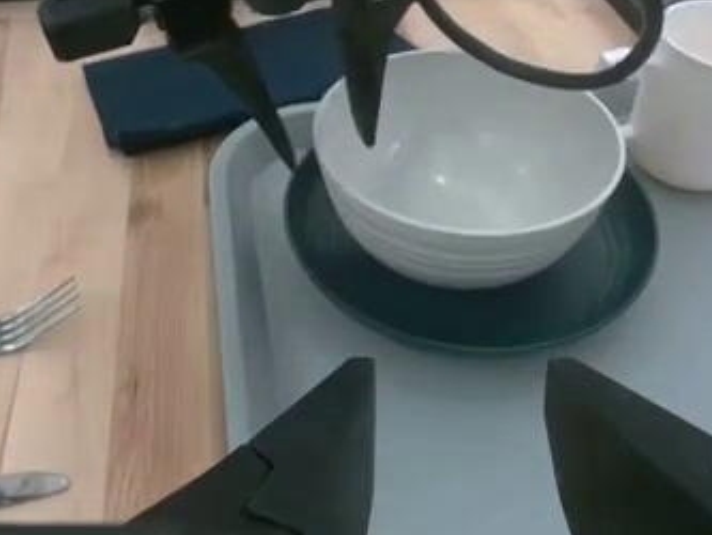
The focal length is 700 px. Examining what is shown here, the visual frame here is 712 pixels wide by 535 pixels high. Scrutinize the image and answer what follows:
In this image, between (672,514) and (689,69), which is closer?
(672,514)

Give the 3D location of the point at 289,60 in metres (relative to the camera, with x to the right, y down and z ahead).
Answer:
(-0.048, -0.153, 0.522)

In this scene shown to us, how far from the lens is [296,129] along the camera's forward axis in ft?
1.466

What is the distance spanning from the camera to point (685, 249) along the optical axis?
0.392 meters

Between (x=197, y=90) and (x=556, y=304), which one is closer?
(x=556, y=304)

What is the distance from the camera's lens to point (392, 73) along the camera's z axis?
37.2cm

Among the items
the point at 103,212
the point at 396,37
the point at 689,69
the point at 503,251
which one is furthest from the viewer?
the point at 396,37

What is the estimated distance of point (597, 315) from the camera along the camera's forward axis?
12.97 inches

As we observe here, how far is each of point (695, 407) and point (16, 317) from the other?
0.335m

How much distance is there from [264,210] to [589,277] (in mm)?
187

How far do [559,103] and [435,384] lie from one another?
163mm

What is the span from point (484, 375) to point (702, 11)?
258mm

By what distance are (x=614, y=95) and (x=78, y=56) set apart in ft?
1.202

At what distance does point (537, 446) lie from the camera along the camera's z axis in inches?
12.06

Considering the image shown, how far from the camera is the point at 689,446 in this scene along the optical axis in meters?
0.073

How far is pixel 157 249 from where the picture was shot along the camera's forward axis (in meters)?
0.395

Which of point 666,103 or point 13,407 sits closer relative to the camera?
point 13,407

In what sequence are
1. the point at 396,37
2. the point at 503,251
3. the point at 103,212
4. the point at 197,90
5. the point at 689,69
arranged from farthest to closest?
the point at 396,37
the point at 197,90
the point at 103,212
the point at 689,69
the point at 503,251

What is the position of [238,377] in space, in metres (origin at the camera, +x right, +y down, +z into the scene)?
(-0.051, 0.048, 0.309)

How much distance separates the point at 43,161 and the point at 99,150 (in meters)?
0.034

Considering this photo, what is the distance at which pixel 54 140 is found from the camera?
464mm

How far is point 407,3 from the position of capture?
0.275 m

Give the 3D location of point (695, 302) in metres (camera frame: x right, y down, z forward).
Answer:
(0.183, 0.019, 0.363)
